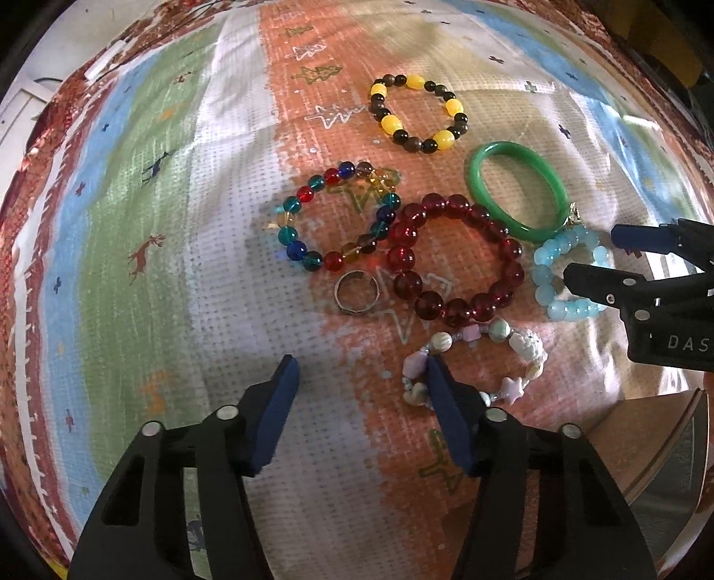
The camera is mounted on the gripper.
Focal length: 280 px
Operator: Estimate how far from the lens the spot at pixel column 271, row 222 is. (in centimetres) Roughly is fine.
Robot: 13
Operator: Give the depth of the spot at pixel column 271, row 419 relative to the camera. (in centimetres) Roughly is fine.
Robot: 8
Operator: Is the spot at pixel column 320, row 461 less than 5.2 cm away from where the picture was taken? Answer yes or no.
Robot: no
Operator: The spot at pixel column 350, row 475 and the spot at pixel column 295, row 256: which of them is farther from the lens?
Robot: spot at pixel column 295, row 256
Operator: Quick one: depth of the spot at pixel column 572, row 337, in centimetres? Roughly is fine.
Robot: 12
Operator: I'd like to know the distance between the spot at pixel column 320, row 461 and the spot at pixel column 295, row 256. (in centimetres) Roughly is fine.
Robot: 9
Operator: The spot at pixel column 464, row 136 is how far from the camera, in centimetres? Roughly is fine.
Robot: 15
